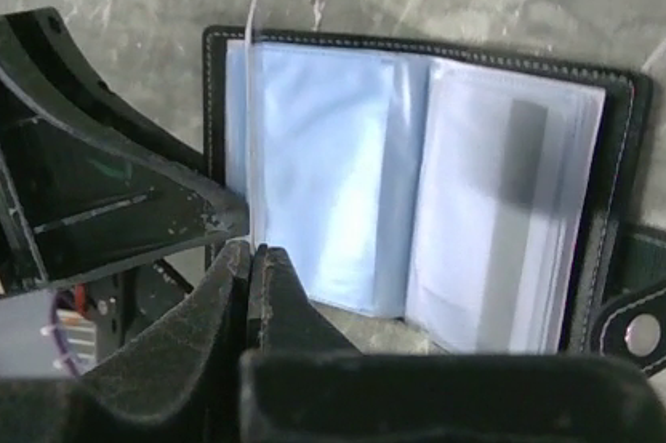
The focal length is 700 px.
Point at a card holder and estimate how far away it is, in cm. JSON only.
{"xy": [389, 109], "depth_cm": 23.7}
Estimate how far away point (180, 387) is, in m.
0.075
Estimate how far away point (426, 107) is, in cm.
23.0
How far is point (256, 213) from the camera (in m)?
0.274
